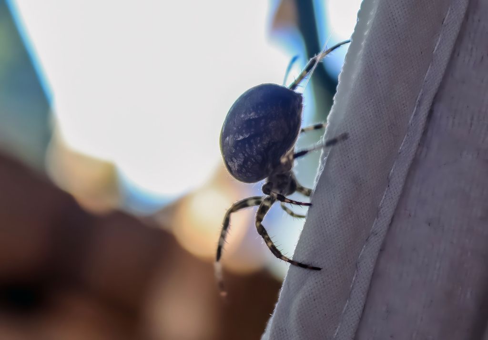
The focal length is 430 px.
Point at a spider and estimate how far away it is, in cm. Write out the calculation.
Pixel: (268, 151)
Endpoints: (225, 294), (312, 57)
Apparent size = sqrt((312 - 225)**2 + (294 - 57)**2) = 252 px
Real size ~ 2.7 cm
Distance = focal length * real size / apparent size = 430 * 2.7 / 252 = 4.6 cm
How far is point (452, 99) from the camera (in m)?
0.03
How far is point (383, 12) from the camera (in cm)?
3.1
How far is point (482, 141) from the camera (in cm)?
3.0
